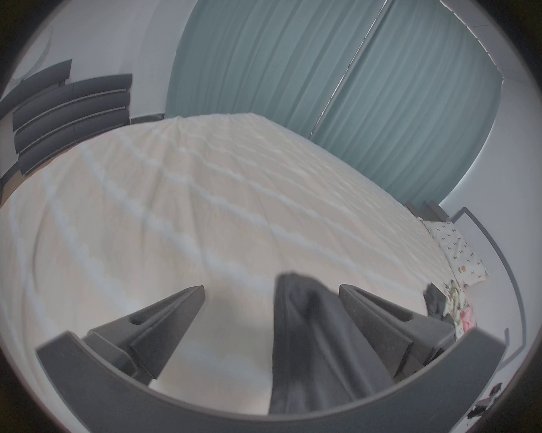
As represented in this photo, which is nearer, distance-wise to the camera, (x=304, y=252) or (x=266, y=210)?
(x=304, y=252)

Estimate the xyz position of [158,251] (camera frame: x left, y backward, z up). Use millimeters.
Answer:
(102, -112, -32)

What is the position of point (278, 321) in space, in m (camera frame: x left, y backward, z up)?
(-0.007, -0.111, -0.092)

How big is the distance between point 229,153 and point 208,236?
0.22m

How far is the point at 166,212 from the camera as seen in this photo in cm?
14.1

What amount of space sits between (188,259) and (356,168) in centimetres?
151.3

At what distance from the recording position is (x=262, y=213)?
0.674ft

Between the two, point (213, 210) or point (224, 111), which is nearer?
point (213, 210)

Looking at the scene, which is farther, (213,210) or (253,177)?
(253,177)

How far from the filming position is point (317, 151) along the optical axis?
2.370 ft

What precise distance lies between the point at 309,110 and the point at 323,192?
1.14 meters

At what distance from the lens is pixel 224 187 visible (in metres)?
0.21

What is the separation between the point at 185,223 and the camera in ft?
0.47

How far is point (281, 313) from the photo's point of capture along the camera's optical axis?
11.4cm

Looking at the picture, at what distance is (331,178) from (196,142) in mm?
413

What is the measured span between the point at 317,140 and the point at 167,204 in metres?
1.36

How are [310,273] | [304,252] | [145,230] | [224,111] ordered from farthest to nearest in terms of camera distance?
[224,111] > [304,252] > [310,273] > [145,230]

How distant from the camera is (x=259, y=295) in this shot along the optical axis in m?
0.12

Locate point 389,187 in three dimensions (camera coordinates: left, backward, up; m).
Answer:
(-1.235, -1.241, 0.303)

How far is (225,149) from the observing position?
30.3 centimetres

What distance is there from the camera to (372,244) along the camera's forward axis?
273 millimetres

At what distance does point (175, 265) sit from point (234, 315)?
6.6 centimetres

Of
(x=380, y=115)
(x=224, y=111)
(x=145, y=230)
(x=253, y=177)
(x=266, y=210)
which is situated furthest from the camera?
(x=224, y=111)
